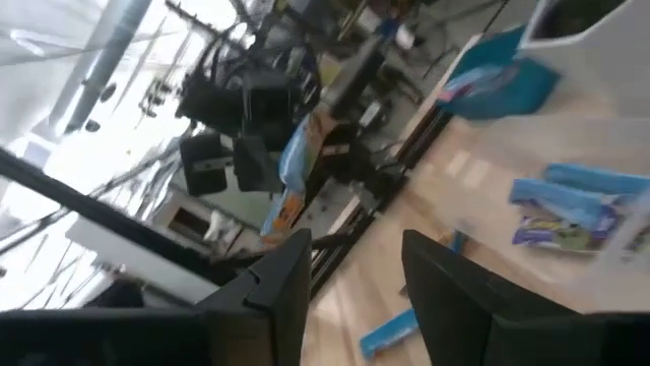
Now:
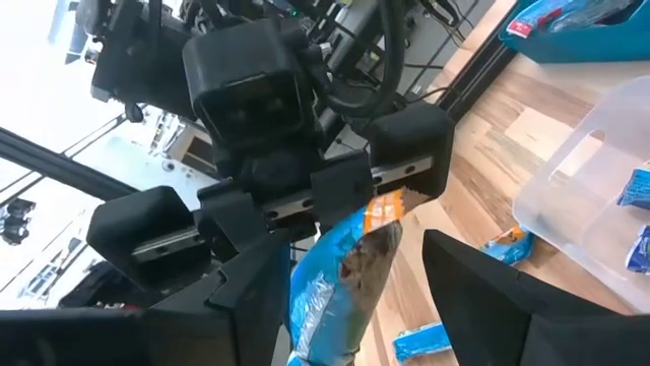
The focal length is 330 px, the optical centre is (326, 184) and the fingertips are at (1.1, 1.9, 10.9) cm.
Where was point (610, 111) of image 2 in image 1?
[490, 143]
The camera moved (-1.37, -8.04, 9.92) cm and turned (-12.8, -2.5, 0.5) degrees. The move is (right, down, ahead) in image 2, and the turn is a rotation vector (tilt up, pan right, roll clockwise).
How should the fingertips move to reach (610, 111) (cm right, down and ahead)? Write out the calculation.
Match in image 1: (490, 143)
Lens distortion: small
Without the rotation = (490, 143) rotated by (12.8, 2.5, -0.5) degrees = (518, 61)
Disparity in x = 518 − 610 = -92 px
Pixels from centre = 518 − 326 = 192 px
Depth = (focal length × move right − pixels from centre × move ahead) / disparity = (330 × (-1.37) − 192 × 9.92) / (-92) = (-452.1 − 1904.64) / (-92) = -2356.74 / (-92) = 25.6 cm
Right of the camera ≈ 22.4 cm
Down from the camera ≈ -5.7 cm
Offset = (right, down, depth) − fingertips = (22.4, -5.7, 25.6) − (1.1, 1.9, 10.9) = (21.3, -7.6, 14.7) cm
Between the fingers? no
